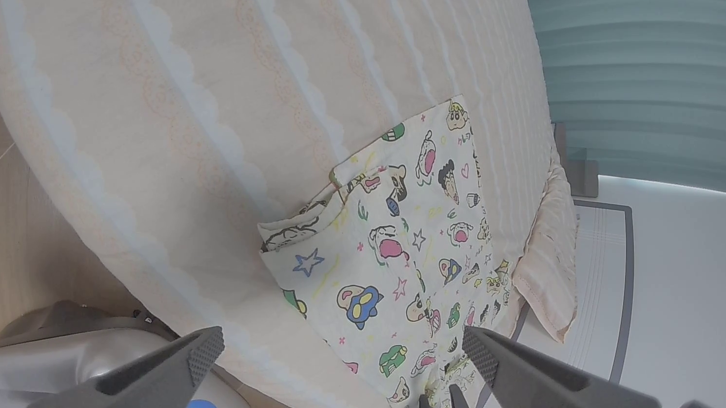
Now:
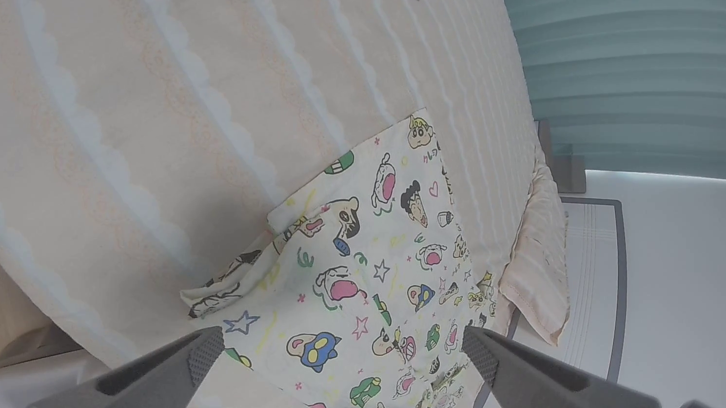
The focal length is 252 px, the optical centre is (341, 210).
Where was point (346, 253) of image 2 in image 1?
[396, 213]
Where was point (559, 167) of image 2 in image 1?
[573, 170]
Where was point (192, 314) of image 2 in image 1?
[265, 249]
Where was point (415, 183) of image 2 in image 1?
[450, 162]
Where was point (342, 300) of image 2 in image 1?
[388, 258]
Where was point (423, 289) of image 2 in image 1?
[452, 264]
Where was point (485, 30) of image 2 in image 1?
[511, 29]
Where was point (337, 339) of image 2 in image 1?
[380, 296]
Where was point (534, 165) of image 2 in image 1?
[550, 164]
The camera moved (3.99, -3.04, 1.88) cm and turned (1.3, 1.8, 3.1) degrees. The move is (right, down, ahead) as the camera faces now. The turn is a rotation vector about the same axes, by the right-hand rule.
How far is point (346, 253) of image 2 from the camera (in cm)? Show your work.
In image 1: (396, 213)
Lens distortion: small
Without the rotation = (396, 213) rotated by (-1.3, -1.8, -3.1) degrees = (388, 216)
Disparity in x = 388 − 346 = 42 px
Pixels from centre = 388 − 341 = 47 px
Depth = (focal length × move right − pixels from centre × move ahead) ÷ disparity = (252 × 3.99 − 47 × 1.88) ÷ 42 = (1005.48 − 88.36) ÷ 42 = 917.12 ÷ 42 = 21.8 cm
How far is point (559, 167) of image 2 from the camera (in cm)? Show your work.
In image 1: (573, 170)
Lens distortion: too large to triangulate
Estimated depth ≈ 126.5 cm
